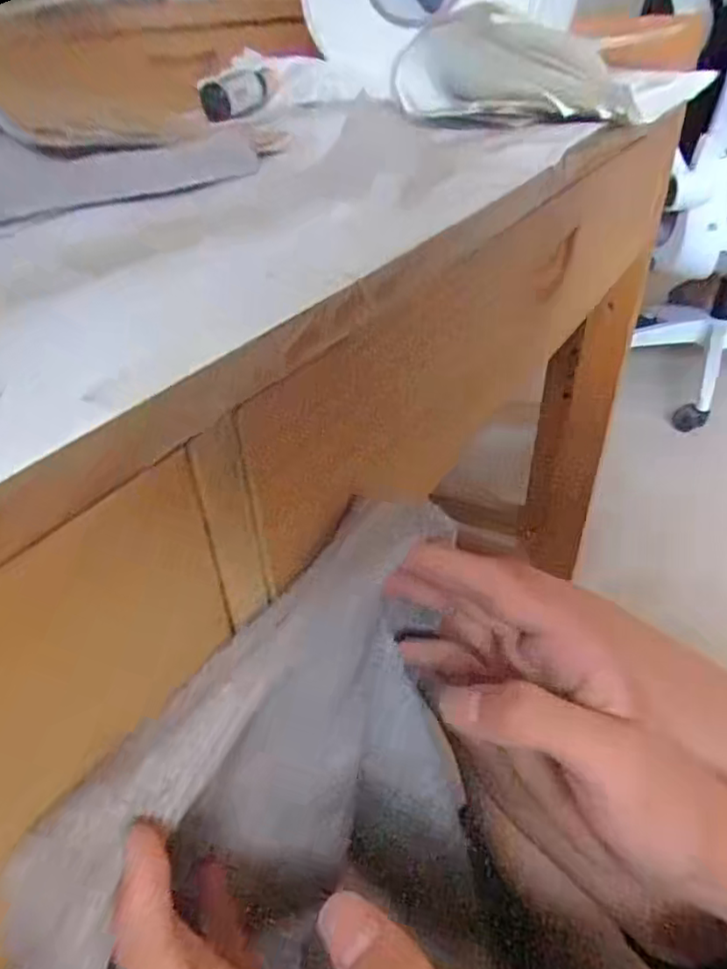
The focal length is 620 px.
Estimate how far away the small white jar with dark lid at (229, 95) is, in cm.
49.2
